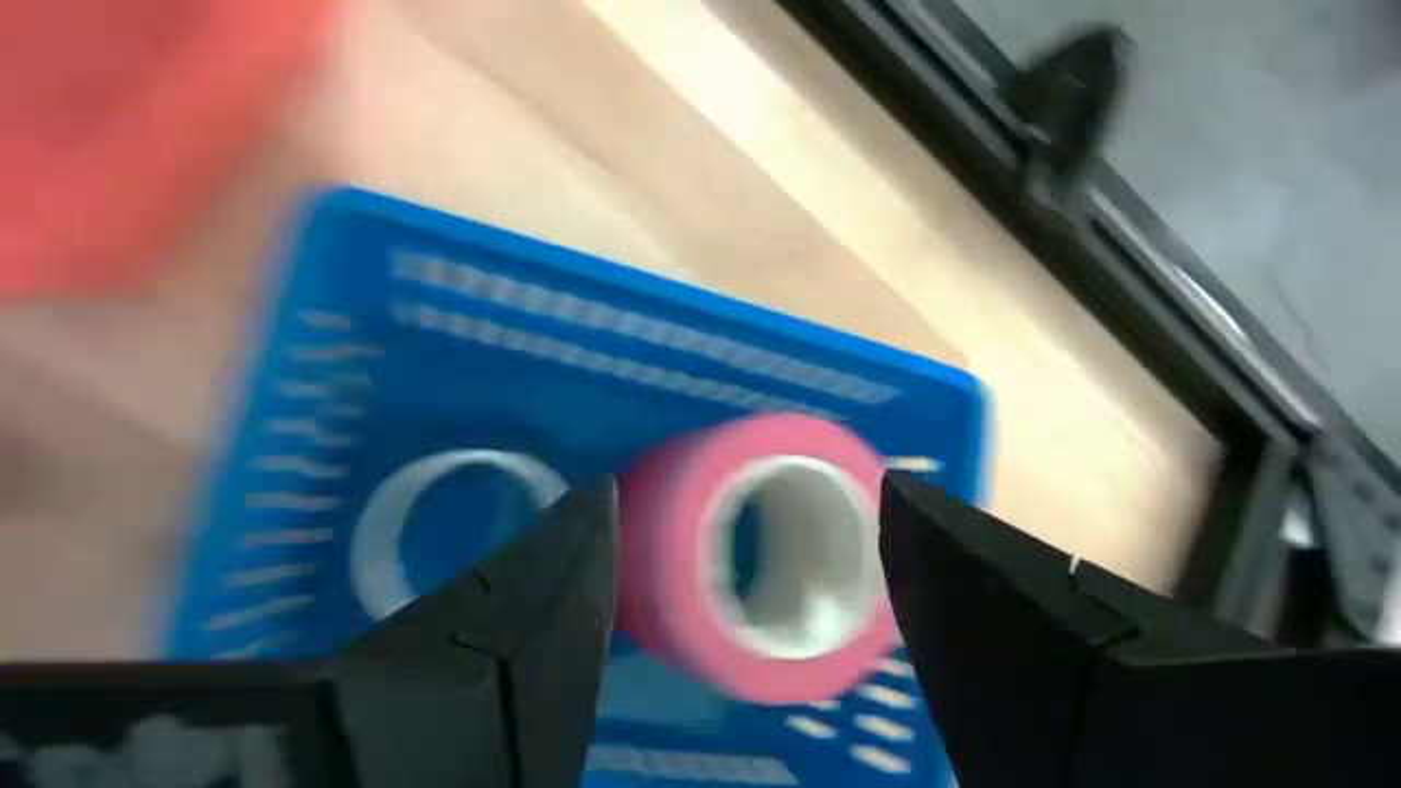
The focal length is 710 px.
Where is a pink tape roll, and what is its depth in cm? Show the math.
Pixel: (784, 644)
Edges: (742, 418), (763, 702)
Size in the image = sqrt((763 - 742)^2 + (702 - 418)^2) = 285 px
True size: about 6.1 cm
Distance = focal length * true size / size in the image = 710 * 6.1 / 285 = 15.2 cm
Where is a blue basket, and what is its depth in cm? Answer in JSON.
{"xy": [460, 335], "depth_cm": 17.5}
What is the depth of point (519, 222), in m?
0.198
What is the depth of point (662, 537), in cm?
14.8
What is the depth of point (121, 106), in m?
0.166
